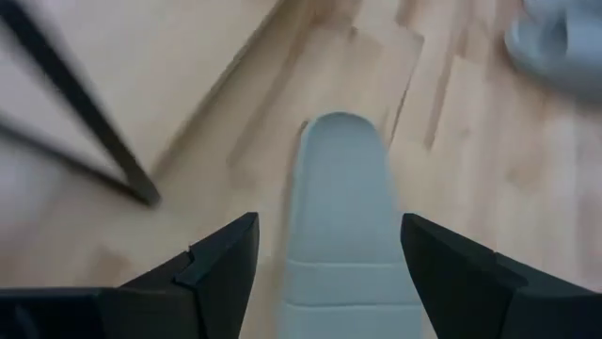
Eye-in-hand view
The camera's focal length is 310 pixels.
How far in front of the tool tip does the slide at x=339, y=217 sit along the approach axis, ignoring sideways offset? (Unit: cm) 12.0 cm along the approach axis.
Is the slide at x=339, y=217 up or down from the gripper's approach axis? Shift down.
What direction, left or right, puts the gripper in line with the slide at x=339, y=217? The answer is right.
